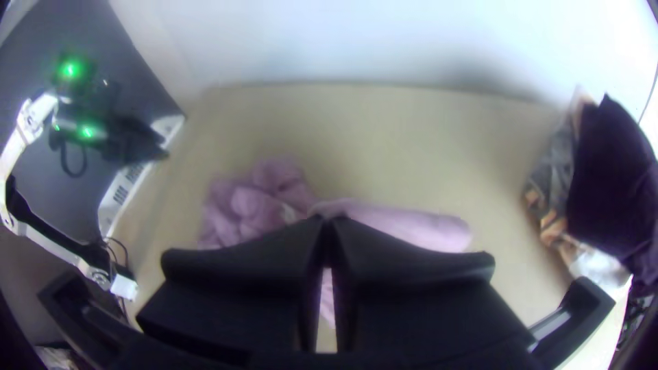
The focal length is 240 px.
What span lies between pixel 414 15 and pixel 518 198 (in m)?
0.433

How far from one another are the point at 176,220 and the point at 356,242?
0.518 metres

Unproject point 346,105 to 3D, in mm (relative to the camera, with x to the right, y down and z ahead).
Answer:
(36, -109, 492)

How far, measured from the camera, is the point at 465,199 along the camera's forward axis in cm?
28.7

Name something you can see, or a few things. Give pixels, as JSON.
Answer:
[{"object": "shirt", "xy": [391, 223]}]

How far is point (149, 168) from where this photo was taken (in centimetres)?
61.0

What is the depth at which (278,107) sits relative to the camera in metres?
0.568

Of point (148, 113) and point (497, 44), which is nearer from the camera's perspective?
point (497, 44)

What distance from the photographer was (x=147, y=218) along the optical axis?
0.465 meters

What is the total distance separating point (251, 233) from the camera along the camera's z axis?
322 millimetres

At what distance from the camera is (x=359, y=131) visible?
1.414 feet

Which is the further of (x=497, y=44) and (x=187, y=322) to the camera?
(x=497, y=44)

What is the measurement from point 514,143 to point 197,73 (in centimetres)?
124.6

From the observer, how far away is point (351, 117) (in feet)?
1.521

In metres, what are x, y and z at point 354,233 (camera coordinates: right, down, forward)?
(0.008, 0.023, 0.068)

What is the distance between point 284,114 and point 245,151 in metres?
0.126

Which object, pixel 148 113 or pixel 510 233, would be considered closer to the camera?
pixel 510 233

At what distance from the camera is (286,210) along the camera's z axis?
0.314 m
